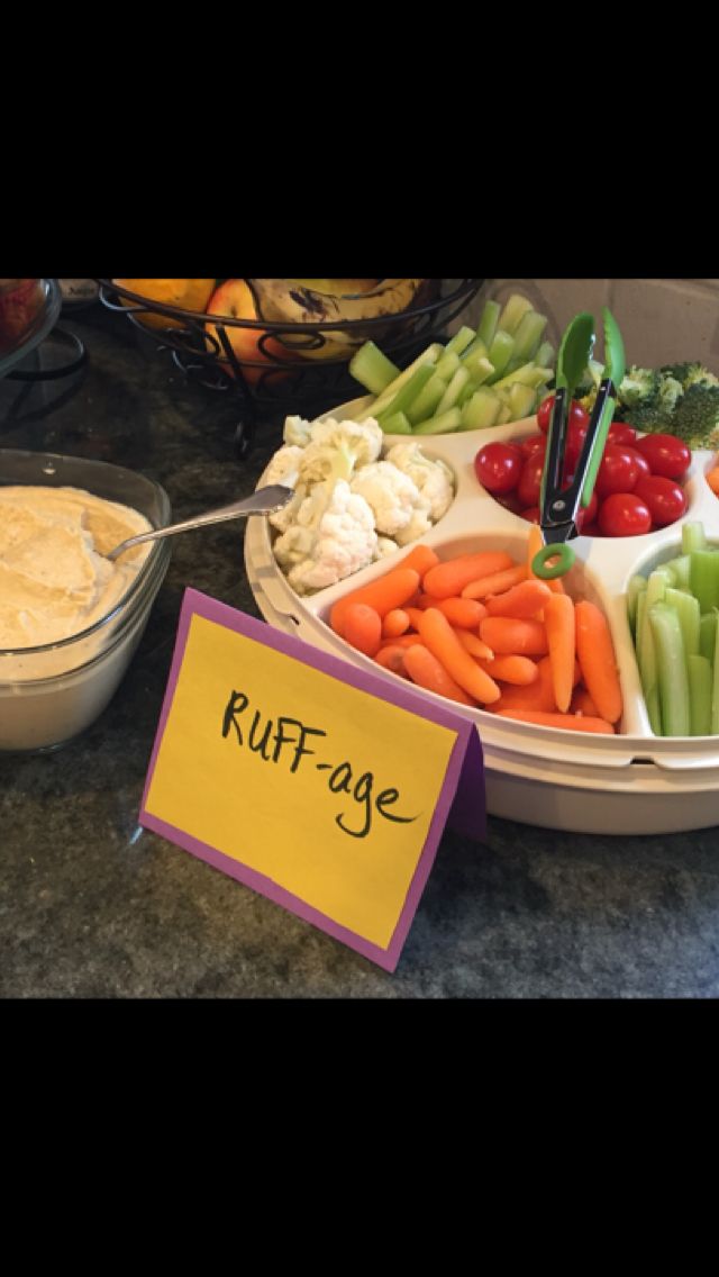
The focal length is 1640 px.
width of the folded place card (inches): 4.8
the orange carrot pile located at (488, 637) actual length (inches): 5.9
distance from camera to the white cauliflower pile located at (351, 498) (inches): 36.0
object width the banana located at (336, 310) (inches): 1.5
